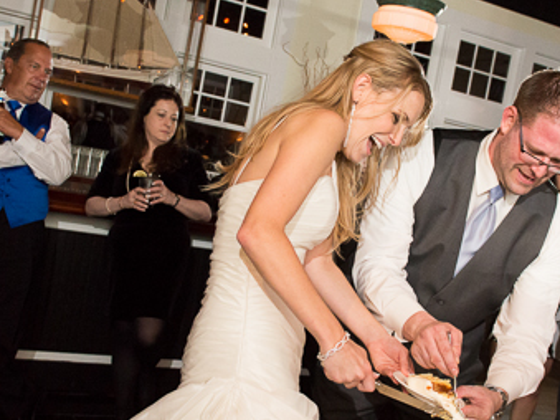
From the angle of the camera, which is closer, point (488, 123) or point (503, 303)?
point (503, 303)

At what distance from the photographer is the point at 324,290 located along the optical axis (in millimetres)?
2048

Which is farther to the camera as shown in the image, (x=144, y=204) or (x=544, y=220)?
(x=144, y=204)

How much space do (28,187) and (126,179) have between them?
402 mm

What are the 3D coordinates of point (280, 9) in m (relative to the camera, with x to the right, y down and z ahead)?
(0.01, -1.67, 6.78)

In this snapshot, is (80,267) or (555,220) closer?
(555,220)

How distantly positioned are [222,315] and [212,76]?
5044 millimetres

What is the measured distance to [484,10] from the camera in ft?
24.7

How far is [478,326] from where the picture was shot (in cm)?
233

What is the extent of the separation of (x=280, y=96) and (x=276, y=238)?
524 cm

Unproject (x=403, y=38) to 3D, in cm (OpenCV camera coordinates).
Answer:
(87, -119, 557)

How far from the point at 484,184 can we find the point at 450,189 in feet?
0.32

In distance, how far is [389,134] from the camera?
193cm

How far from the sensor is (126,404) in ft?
11.1

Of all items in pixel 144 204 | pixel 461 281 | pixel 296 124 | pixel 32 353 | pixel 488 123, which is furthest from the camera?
pixel 488 123

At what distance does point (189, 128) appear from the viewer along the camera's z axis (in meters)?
6.62

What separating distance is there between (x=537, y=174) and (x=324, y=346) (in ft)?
2.53

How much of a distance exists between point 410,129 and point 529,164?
32cm

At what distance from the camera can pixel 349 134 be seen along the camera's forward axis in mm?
1929

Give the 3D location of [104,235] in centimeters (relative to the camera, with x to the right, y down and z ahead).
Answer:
(-87, 13, 403)

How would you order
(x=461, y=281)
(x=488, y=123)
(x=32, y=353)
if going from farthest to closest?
(x=488, y=123), (x=32, y=353), (x=461, y=281)

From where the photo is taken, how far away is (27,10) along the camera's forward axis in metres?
6.02

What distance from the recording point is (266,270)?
1633 millimetres
